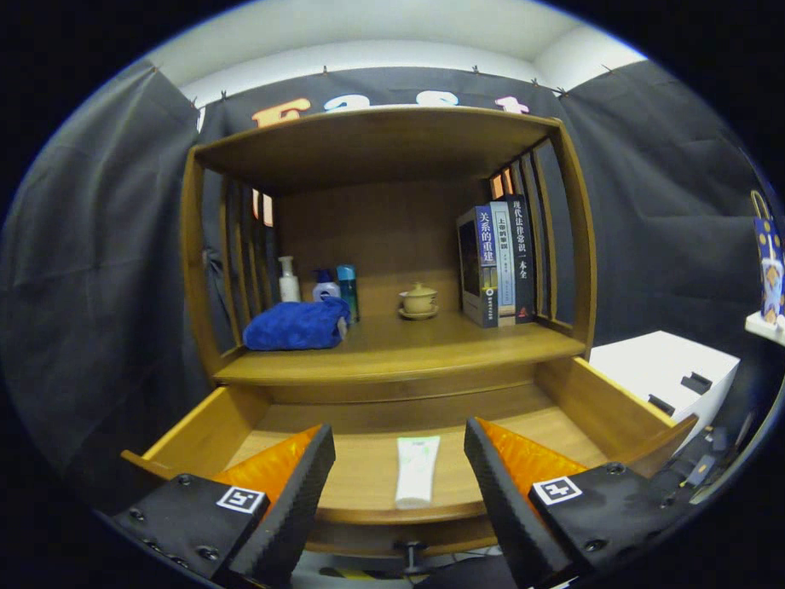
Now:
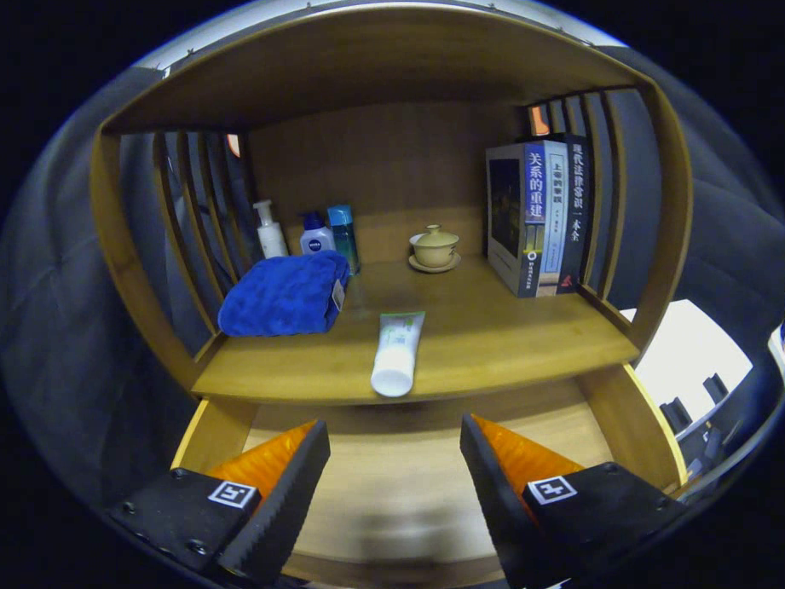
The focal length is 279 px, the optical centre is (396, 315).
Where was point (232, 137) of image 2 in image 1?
[269, 200]
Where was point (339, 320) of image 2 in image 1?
[342, 344]
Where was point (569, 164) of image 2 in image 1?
[511, 217]
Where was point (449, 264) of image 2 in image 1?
[431, 312]
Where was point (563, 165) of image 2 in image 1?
[506, 219]
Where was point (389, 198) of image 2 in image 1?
[384, 262]
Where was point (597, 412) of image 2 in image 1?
[566, 409]
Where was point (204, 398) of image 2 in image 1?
[223, 384]
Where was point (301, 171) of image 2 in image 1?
[318, 237]
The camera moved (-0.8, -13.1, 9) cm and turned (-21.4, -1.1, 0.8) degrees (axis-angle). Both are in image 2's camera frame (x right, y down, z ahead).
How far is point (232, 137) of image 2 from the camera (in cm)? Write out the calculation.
Match in image 1: (269, 200)
Lens distortion: too large to triangulate
Depth ≈ 34.1 cm
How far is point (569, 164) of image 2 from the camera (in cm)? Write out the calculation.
Match in image 1: (511, 217)
Lens distortion: too large to triangulate
Depth ≈ 25.4 cm
